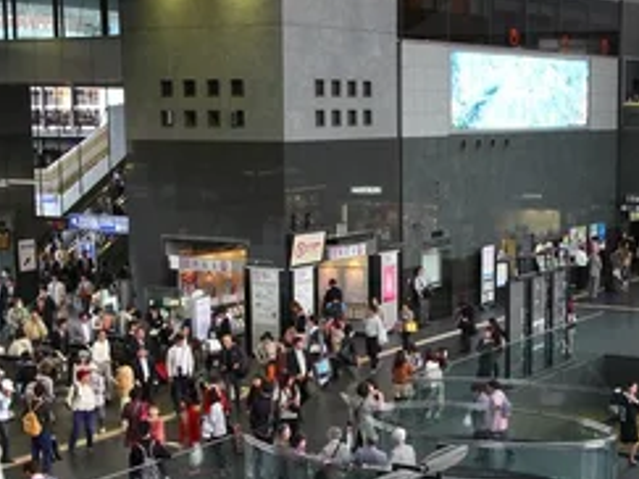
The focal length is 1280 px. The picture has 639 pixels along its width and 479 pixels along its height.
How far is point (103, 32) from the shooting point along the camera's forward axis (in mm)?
33862

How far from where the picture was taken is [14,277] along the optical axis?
28.2m

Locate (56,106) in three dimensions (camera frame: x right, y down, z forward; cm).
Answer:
(-802, -404, 4079)

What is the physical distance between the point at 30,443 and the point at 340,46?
1122 cm

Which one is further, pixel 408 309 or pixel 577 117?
pixel 577 117

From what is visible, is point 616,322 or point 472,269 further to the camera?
point 472,269

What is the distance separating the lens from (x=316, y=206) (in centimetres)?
2513

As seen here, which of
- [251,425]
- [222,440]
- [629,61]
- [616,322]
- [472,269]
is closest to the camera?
[222,440]

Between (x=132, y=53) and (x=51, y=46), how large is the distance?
277 inches

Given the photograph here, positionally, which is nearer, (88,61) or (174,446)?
(174,446)

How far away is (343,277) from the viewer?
26660mm

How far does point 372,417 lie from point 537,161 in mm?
18229

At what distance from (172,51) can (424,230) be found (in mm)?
6894

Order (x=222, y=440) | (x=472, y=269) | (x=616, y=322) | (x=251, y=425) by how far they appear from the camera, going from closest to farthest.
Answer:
(x=222, y=440)
(x=251, y=425)
(x=616, y=322)
(x=472, y=269)

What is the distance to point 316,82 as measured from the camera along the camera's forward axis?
25.0 meters

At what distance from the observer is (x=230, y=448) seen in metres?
14.8

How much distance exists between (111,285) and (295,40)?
6999 mm

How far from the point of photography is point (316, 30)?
24900mm

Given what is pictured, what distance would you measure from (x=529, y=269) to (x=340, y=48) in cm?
944

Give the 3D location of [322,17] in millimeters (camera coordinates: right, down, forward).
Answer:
(79, -4234, 24987)

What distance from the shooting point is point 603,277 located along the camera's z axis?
34.5m

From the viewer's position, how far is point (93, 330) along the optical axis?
867 inches

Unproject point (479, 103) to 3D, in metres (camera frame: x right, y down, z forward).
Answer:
(3.79, -3.19, 30.30)
